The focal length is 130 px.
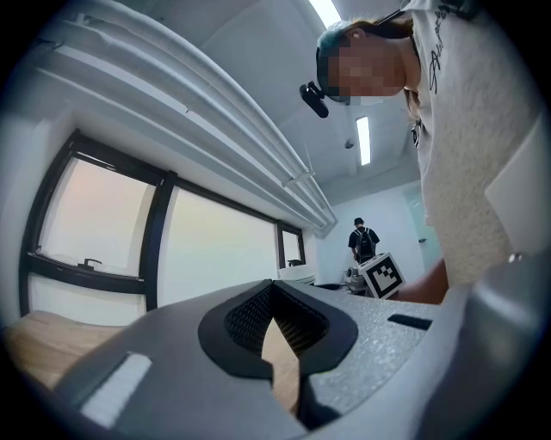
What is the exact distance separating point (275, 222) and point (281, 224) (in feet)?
0.351

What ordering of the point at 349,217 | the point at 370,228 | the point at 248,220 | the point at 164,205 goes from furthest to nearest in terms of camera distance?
the point at 349,217
the point at 370,228
the point at 248,220
the point at 164,205

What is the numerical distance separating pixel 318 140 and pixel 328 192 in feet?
5.693

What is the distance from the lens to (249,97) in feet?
2.163

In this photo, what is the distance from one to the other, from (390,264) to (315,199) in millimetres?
1979

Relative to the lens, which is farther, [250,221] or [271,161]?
[250,221]

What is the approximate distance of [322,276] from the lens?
8.611 ft

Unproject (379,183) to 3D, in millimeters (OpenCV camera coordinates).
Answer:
(2835, -867, 2840)

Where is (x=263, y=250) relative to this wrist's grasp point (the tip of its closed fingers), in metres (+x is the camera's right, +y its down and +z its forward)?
(-0.131, 0.424, 1.635)

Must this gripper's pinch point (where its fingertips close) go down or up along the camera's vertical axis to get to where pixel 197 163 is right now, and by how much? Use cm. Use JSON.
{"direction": "up", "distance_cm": 45.2}

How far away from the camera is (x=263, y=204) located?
1.611 m

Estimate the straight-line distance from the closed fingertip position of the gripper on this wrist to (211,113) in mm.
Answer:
1031

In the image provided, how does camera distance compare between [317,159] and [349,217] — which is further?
[349,217]

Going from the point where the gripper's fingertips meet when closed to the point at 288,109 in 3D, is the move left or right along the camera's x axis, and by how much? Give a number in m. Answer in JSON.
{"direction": "right", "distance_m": 0.250}

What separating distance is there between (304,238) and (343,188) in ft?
6.412

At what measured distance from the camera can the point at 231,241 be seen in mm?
1352

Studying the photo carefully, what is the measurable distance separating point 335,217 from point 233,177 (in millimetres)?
2600

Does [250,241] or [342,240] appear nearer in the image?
[250,241]

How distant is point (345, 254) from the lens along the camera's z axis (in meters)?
2.846

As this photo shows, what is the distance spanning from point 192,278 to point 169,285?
19.8cm

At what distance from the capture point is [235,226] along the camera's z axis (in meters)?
1.459

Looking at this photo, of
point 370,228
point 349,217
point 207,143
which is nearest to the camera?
point 207,143

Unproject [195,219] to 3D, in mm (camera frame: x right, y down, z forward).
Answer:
(-706, 34, 1092)

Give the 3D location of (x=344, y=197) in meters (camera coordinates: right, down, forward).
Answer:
(1.998, -0.520, 3.317)

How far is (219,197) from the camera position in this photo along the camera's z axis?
131.9 centimetres

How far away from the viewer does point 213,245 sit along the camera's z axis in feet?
3.845

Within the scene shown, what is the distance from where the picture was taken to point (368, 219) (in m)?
2.799
